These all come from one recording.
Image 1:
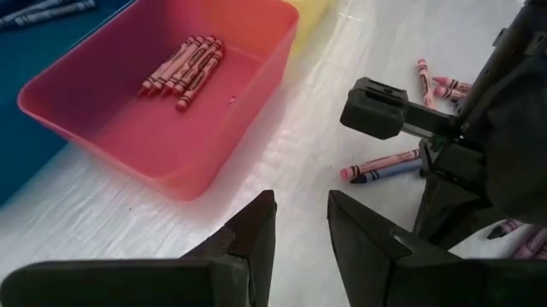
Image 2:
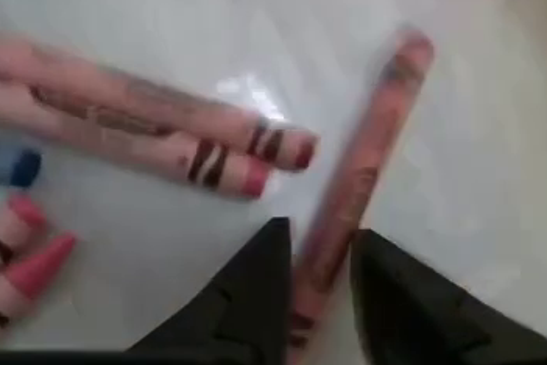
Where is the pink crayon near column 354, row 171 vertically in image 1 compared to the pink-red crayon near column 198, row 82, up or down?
down
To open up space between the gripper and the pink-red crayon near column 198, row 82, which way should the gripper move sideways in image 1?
right
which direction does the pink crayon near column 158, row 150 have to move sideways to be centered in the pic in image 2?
right
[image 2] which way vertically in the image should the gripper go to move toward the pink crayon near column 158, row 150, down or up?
up
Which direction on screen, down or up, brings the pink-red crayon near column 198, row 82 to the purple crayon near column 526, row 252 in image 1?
down
